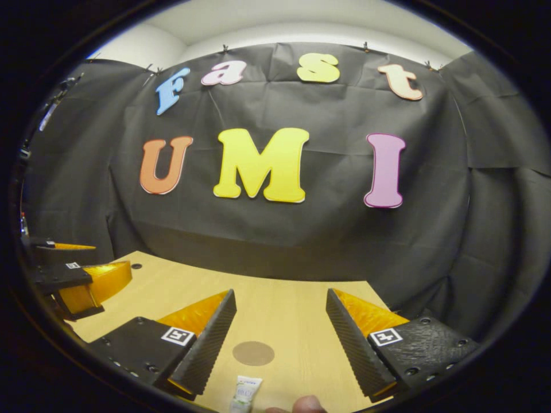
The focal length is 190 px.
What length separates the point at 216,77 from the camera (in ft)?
2.29

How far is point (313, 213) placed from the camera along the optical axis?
676 mm

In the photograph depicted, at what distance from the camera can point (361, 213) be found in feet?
2.11

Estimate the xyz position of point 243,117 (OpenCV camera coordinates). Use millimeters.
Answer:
(-142, -430, 693)

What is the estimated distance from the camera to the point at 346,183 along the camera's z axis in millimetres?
648

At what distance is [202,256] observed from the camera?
0.75 metres

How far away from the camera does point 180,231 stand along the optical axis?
0.76 meters

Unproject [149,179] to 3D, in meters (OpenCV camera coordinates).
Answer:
(-0.646, -0.161, 0.776)

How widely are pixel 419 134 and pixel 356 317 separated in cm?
88.5

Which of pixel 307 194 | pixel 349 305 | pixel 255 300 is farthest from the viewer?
pixel 307 194

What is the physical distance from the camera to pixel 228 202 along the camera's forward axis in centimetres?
71.3

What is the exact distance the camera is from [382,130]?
614 mm

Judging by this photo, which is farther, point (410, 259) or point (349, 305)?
point (410, 259)

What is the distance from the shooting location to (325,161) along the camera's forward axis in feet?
2.18

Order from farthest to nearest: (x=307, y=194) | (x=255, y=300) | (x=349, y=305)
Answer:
(x=307, y=194)
(x=255, y=300)
(x=349, y=305)

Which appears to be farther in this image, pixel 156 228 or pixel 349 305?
pixel 156 228

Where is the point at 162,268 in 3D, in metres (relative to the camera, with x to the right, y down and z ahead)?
(-0.525, 0.314, 0.687)

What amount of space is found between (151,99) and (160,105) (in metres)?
0.16

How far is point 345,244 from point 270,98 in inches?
30.27

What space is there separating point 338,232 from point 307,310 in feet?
1.13

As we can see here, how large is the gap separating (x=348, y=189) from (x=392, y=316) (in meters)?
0.62

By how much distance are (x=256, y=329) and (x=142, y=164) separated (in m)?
1.00

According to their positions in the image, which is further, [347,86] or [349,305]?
[347,86]
